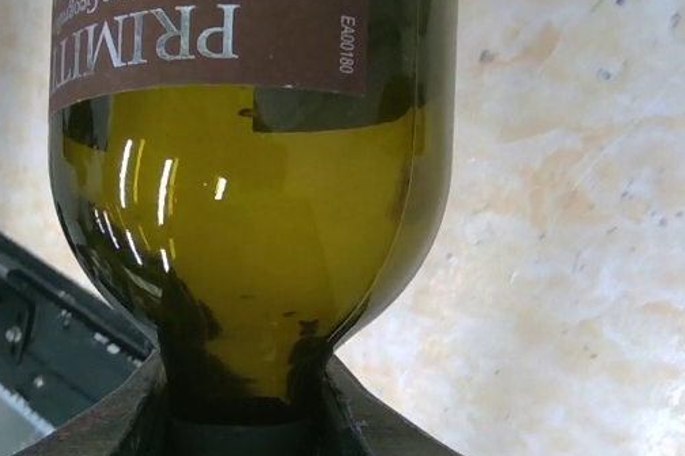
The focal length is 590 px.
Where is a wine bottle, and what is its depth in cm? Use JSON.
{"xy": [249, 163], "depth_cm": 9.2}
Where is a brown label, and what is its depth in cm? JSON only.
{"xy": [177, 11], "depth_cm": 9.0}
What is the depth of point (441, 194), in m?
0.111
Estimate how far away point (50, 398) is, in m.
0.542
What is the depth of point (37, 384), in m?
0.550
